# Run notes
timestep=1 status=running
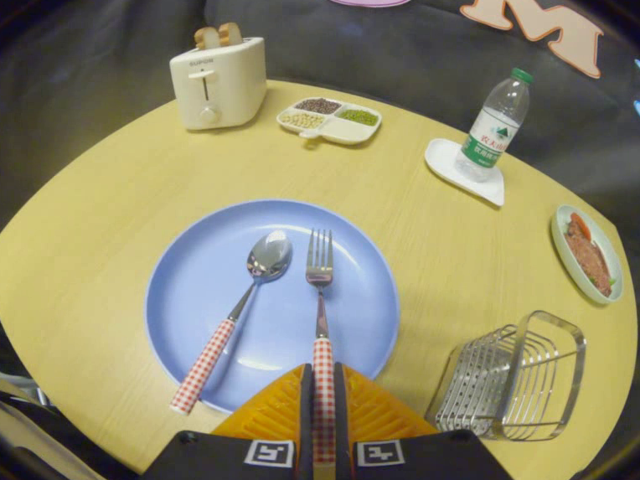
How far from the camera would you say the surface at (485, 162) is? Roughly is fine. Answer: approximately 34 centimetres
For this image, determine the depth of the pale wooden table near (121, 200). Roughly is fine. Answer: approximately 30 centimetres
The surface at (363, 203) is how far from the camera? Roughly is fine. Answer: approximately 32 centimetres
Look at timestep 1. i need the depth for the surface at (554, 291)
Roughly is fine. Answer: approximately 26 centimetres
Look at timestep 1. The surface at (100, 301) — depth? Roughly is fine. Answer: approximately 22 centimetres
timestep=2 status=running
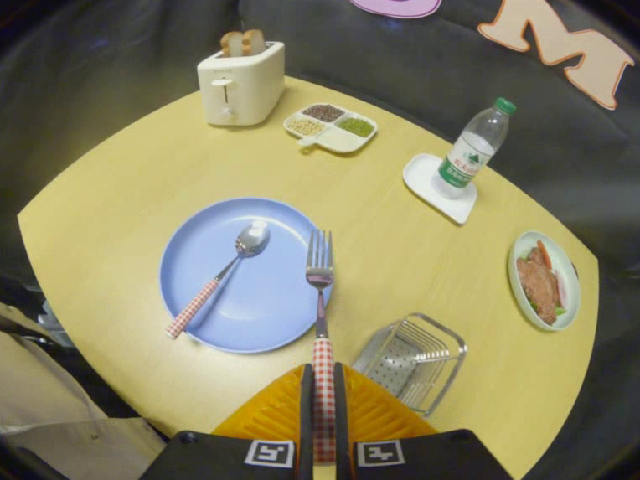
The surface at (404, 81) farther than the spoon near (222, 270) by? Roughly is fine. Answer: approximately 24 centimetres
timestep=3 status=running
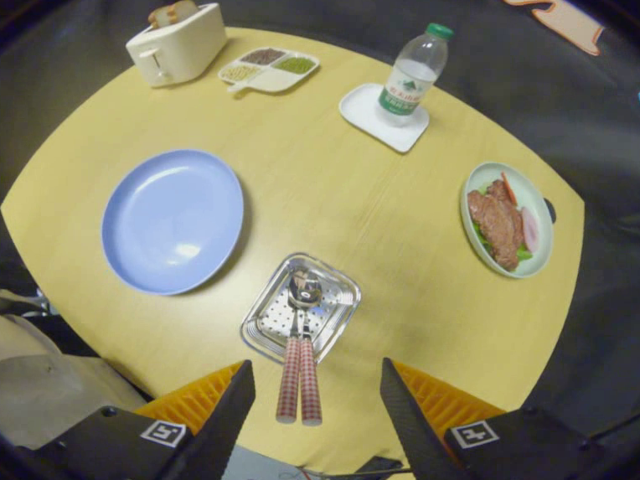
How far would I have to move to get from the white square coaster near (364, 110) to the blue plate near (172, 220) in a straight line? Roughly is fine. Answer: approximately 35 centimetres
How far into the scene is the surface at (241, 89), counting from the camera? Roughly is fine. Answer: approximately 38 centimetres
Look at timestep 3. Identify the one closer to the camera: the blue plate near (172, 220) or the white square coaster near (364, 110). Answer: the blue plate
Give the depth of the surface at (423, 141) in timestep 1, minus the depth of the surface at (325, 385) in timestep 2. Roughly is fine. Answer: 31 centimetres
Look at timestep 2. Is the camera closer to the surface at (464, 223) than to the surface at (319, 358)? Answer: nope
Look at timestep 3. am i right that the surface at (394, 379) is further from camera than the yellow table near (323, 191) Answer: nope
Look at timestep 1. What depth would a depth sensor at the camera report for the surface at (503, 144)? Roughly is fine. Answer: approximately 31 centimetres
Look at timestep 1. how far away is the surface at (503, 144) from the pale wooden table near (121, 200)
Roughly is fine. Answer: approximately 54 centimetres
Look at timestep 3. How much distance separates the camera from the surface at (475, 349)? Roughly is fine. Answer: approximately 32 centimetres
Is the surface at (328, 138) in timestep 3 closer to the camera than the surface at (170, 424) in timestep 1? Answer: nope
